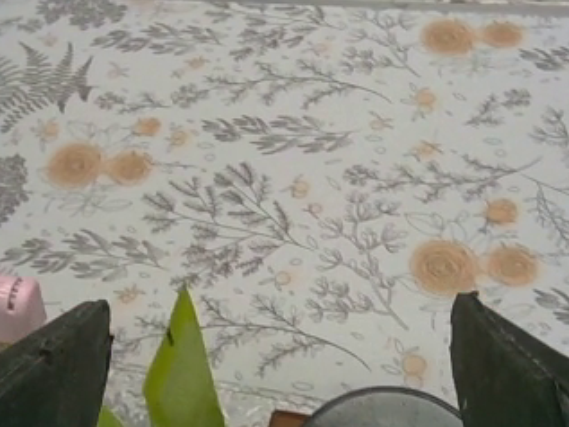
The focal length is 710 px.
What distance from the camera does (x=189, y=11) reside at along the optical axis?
0.581m

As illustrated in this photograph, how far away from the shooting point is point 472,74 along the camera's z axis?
1.681 ft

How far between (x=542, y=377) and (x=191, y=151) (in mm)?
414

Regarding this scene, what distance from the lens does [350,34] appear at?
0.548 metres

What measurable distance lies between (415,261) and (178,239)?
150 millimetres

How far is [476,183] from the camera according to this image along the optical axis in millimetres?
456

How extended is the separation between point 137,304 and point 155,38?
239 mm

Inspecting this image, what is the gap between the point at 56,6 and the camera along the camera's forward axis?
60.2 cm

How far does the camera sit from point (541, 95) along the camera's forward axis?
19.49 inches

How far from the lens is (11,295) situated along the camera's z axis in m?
0.214

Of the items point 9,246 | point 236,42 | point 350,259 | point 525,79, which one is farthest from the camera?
point 236,42

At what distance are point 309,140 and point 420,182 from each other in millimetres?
83

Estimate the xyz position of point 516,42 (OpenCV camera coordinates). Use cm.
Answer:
(17.3, -12.8, 52.8)

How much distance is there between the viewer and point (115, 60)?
1.824 ft

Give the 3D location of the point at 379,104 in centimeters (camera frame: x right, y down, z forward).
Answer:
(6.8, -7.7, 50.3)

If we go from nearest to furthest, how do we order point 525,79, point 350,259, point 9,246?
point 350,259, point 9,246, point 525,79

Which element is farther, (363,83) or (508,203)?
(363,83)

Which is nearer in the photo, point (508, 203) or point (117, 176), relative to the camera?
point (508, 203)

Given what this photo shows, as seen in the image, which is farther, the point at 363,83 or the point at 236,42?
the point at 236,42

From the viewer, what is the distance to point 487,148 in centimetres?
47.2

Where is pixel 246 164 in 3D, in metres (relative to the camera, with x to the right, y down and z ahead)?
(-0.026, -0.034, 0.483)

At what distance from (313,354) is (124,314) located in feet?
0.383
